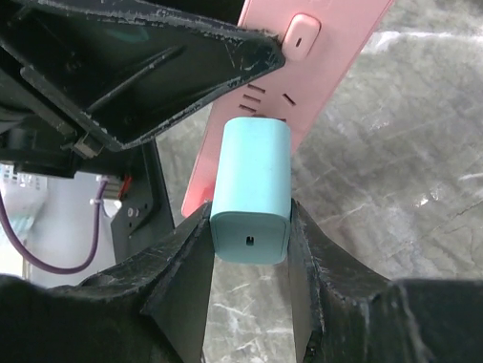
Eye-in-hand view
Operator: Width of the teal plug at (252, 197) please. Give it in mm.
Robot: 26 mm
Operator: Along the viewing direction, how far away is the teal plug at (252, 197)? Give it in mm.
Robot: 122 mm
